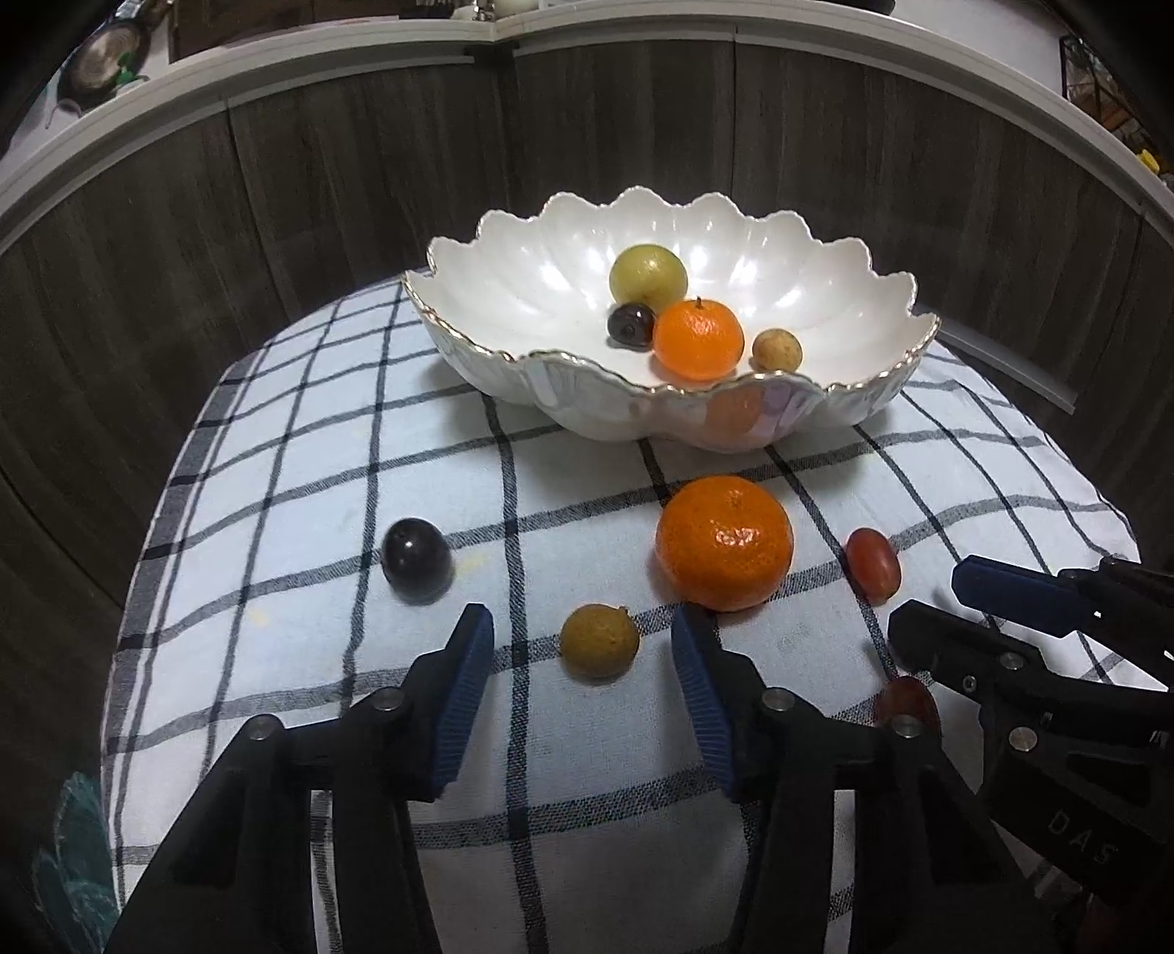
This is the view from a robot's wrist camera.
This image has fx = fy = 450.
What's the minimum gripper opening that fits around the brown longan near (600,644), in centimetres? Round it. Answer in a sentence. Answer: The width of the brown longan near (600,644) is 2 cm.
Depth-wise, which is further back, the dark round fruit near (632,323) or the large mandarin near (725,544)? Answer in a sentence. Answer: Given the dark round fruit near (632,323) and the large mandarin near (725,544), the farther one from the lens is the dark round fruit.
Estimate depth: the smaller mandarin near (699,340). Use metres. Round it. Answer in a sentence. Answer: From the lens, the smaller mandarin near (699,340) is about 0.20 m away.
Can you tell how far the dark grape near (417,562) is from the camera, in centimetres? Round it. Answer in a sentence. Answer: The dark grape near (417,562) is at a depth of 14 cm.
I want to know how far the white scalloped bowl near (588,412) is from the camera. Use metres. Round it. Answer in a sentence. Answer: The z-distance from the camera to the white scalloped bowl near (588,412) is 0.14 m.
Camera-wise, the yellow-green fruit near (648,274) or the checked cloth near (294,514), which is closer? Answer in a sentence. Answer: The nearer to the camera, of the yellow-green fruit near (648,274) and the checked cloth near (294,514), is the checked cloth.
